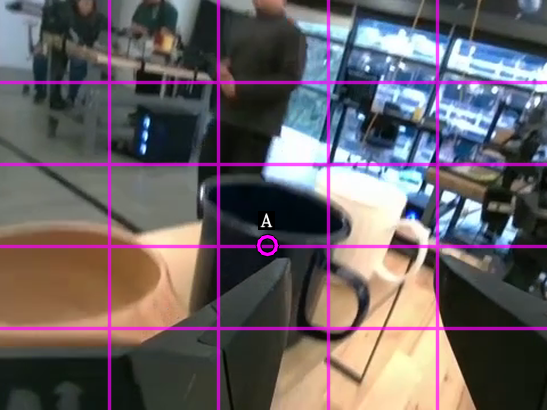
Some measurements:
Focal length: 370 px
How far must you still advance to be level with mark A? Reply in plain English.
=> Mark A is 8.7 centimeters ahead.
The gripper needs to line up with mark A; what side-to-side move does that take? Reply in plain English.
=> From here, 4.3 centimeters to the left.
